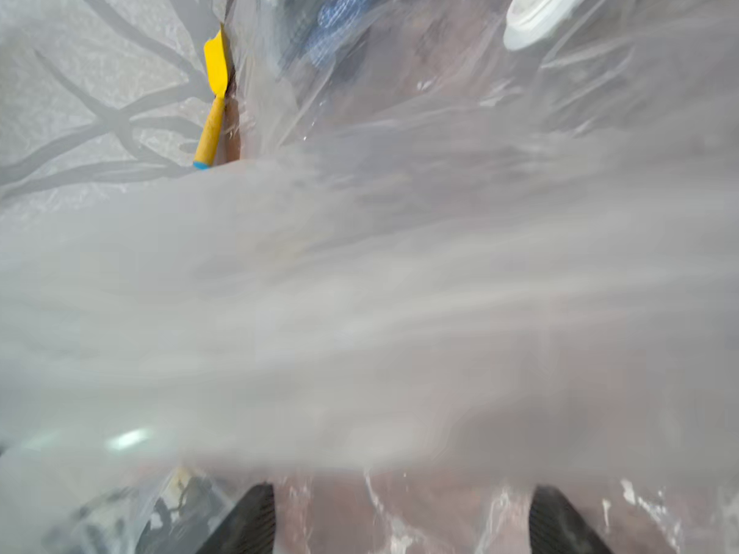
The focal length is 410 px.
How far are the gripper fingertips from the blue checked shirt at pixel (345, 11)?
a) 37.9 cm
b) 19.1 cm

a) 37.9 cm

